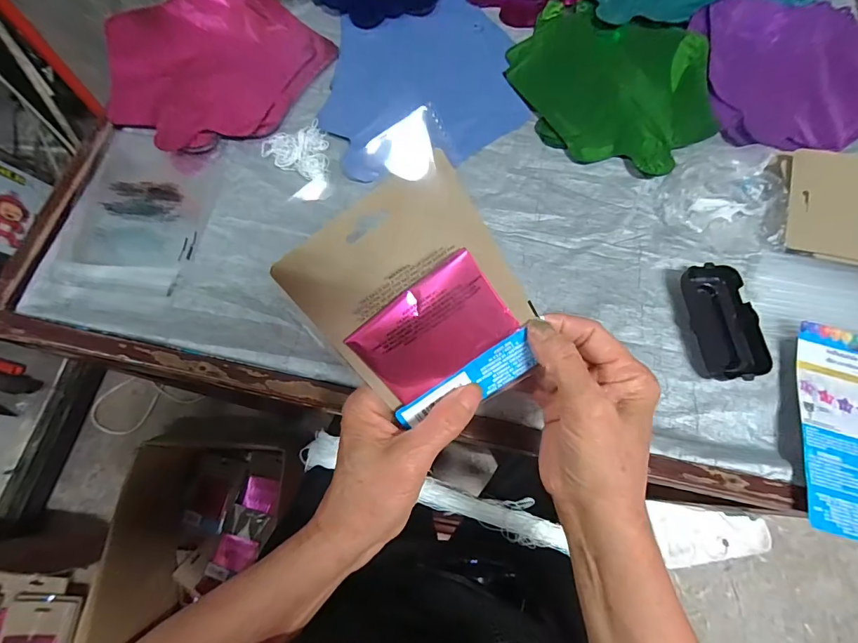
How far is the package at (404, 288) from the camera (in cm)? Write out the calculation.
Opposite edges: (352, 205), (494, 395)
Physical size: about 14.5 cm
Size in pixels = sqrt((494 - 352)^2 + (395 - 205)^2) = 237 px
Focal length: about 420 px
Distance from the camera = focal length * physical size / size in pixels = 420 * 14.5 / 237 = 25.7 cm
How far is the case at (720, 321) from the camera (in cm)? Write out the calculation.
Opposite edges: (708, 263), (745, 380)
Physical size: about 11.7 cm
Size in pixels = sqrt((745 - 708)^2 + (380 - 263)^2) = 123 px
Distance from the camera = focal length * physical size / size in pixels = 420 * 11.7 / 123 = 40.0 cm
